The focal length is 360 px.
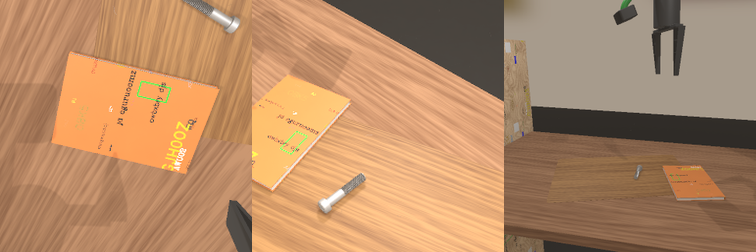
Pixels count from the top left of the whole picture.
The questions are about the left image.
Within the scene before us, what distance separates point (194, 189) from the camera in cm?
53.7

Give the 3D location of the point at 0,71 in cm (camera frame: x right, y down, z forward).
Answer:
(-16.3, -7.0, 45.4)

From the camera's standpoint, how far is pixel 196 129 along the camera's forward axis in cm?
47.9

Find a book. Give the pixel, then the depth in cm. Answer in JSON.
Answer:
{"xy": [131, 113], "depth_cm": 46.9}

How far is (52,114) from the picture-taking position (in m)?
0.48

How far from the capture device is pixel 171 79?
448 millimetres

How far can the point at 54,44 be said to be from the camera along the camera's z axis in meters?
0.44

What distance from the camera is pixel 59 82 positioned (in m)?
0.46

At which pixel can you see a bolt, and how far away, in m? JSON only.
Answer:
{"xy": [212, 13], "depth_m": 0.406}

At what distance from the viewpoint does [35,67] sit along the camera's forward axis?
1.478 ft

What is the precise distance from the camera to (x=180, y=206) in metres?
0.55
